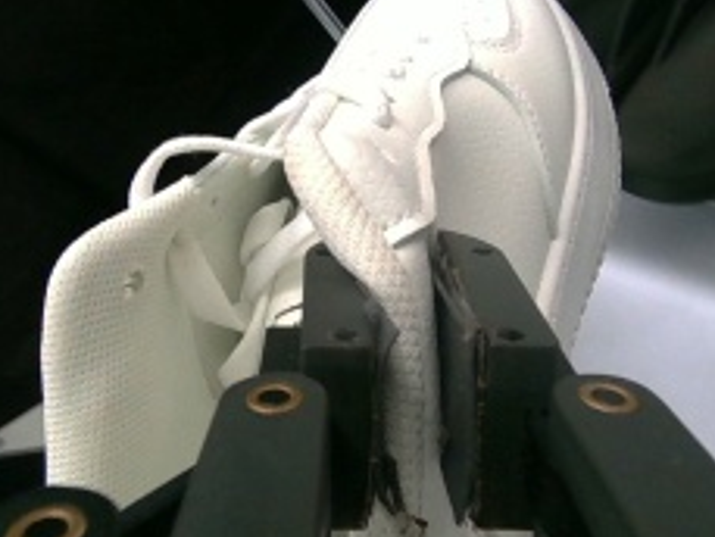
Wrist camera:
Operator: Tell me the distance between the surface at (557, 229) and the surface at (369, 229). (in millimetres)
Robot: 87mm
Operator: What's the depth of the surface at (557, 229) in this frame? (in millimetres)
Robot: 168mm
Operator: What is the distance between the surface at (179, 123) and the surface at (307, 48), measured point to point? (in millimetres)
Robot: 311mm
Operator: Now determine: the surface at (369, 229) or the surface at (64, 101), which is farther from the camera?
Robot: The surface at (64, 101)
